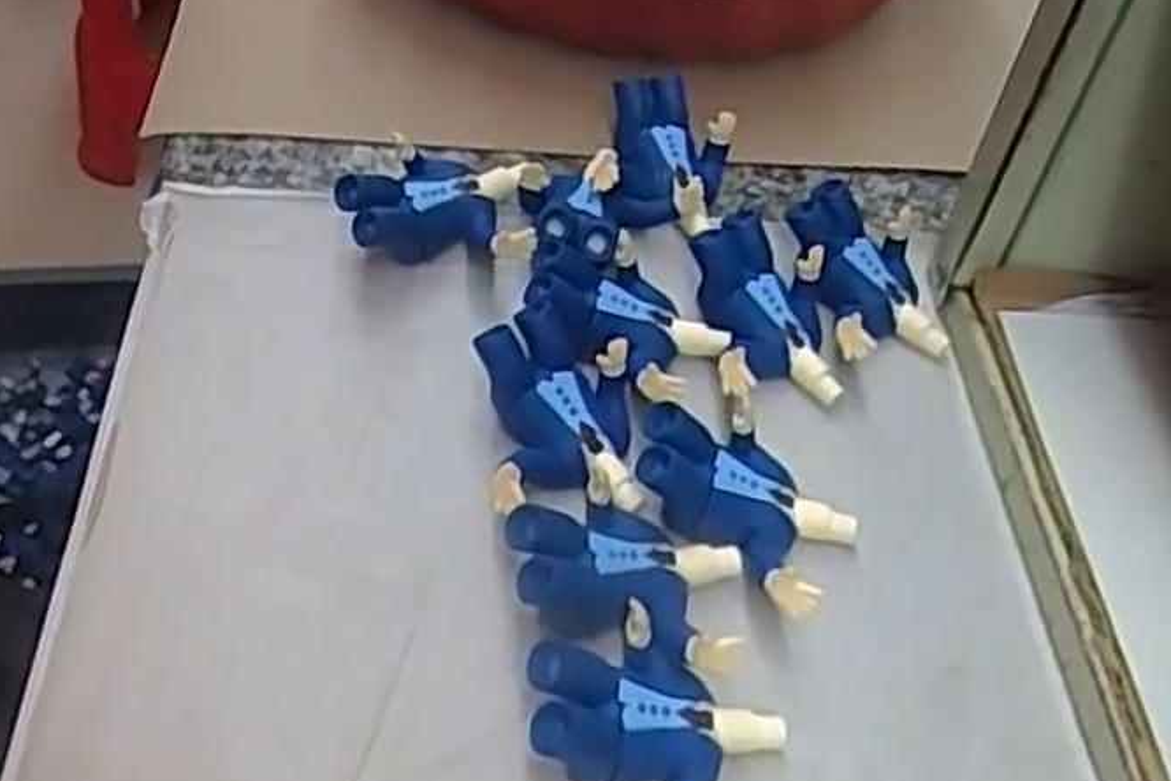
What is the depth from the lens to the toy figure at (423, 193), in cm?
35.8
